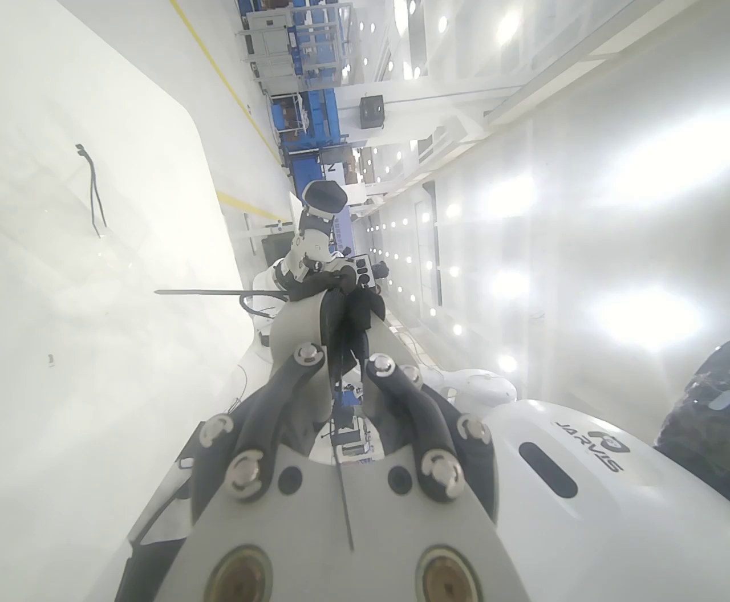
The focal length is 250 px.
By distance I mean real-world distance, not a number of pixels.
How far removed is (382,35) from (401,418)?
769.0 centimetres

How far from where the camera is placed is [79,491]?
246 mm

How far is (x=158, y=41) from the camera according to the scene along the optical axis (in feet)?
6.071

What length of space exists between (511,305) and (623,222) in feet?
5.679

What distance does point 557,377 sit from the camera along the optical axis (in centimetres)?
307.7

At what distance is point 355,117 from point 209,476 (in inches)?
235.45

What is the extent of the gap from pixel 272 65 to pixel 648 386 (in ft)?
23.375

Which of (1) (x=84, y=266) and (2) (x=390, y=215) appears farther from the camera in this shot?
(2) (x=390, y=215)

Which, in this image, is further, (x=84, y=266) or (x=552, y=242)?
(x=552, y=242)

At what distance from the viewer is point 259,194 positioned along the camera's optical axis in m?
3.759

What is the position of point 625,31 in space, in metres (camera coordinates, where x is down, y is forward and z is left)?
(-1.918, 1.818, -1.964)

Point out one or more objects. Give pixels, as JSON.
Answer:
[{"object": "thin black zip tie", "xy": [342, 364]}]

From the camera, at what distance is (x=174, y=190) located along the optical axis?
48.6cm

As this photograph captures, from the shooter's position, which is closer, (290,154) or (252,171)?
(252,171)

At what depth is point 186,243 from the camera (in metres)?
0.492

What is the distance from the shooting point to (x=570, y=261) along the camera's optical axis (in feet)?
8.354

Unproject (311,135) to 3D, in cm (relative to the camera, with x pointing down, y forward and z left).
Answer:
(-341.7, 531.4, 83.6)

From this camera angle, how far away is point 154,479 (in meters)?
0.322
